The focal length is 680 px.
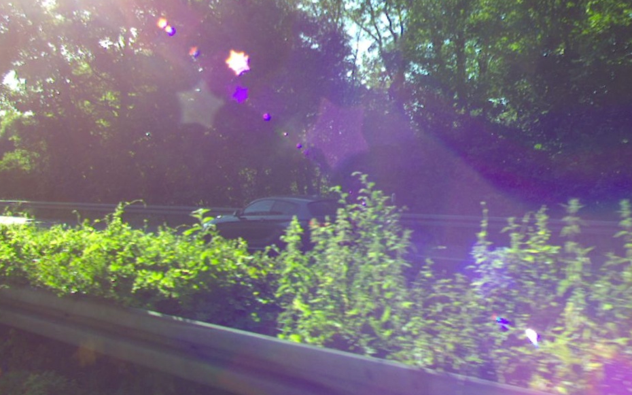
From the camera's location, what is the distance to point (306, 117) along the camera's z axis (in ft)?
77.8

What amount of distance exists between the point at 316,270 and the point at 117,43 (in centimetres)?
2312

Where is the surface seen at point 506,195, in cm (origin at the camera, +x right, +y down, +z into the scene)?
(534, -5, 1893)

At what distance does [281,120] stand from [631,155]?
12.0 m

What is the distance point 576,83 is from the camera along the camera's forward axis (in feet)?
56.4

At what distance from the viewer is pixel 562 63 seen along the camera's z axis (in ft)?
61.8

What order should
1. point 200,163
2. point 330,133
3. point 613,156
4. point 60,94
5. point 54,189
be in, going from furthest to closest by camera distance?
point 54,189, point 60,94, point 200,163, point 330,133, point 613,156

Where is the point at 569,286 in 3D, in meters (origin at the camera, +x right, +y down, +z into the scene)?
(4.23, 1.45, 11.33)

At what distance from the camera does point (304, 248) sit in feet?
47.2

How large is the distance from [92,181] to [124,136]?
7.60 m

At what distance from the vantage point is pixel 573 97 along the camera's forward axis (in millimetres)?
19031

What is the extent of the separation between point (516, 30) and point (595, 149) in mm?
3830

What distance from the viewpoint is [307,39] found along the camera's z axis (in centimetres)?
2567

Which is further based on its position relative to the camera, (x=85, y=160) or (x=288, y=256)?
(x=85, y=160)

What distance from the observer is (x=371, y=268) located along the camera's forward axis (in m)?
14.0

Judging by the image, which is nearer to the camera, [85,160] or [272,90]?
[272,90]

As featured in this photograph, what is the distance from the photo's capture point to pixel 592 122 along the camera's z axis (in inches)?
675

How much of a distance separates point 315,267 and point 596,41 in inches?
420

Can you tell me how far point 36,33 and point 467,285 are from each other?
85.7ft

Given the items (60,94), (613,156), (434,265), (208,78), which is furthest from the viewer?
(60,94)

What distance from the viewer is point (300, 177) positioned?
91.3 feet

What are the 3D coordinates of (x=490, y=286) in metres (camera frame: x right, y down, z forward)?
(2.99, 1.47, 11.58)

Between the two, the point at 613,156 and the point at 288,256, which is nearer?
the point at 288,256
